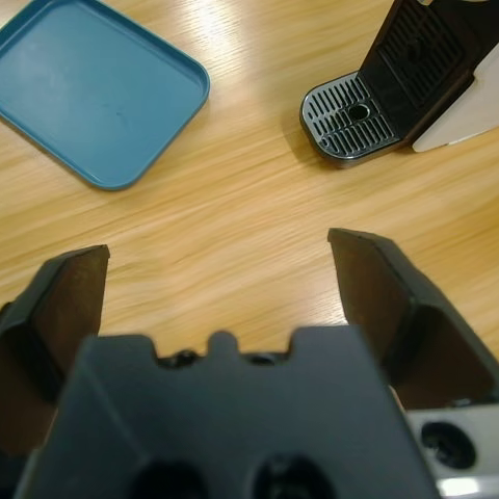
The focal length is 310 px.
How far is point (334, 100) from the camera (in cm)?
29.5
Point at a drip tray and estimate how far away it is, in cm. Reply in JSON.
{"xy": [345, 124], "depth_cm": 29.0}
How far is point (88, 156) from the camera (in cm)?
30.8
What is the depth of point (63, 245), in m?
0.292
